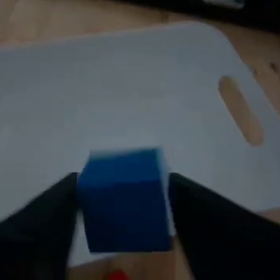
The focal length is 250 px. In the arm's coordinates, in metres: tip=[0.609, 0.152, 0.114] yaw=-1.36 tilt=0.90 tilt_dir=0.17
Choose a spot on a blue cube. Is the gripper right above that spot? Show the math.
Blue cube: pixel (124, 200)
Spot straight below the gripper: (126, 186)
Offset right in the picture ≈ -0.003 m
Offset up in the picture ≈ -0.012 m
Picture right, in the arm's axes = (cos(yaw), sin(yaw)) = (cos(-1.36), sin(-1.36)) = (0.209, -0.978)
Picture up, in the arm's axes = (-sin(yaw), cos(yaw)) = (0.978, 0.209)
Move = offset right × picture right + offset up × picture up = -0.003 × (0.209, -0.978) + (-0.012) × (0.978, 0.209) = (-0.012, 0.000) m
Target = tip + move = (0.609, 0.152) + (-0.012, 0.000) = (0.597, 0.152) m
Distance to move = √((-0.012)² + 0.000²) = 0.012 m
Lined up (within 0.02 m)? 0.012 < 0.02, so yes
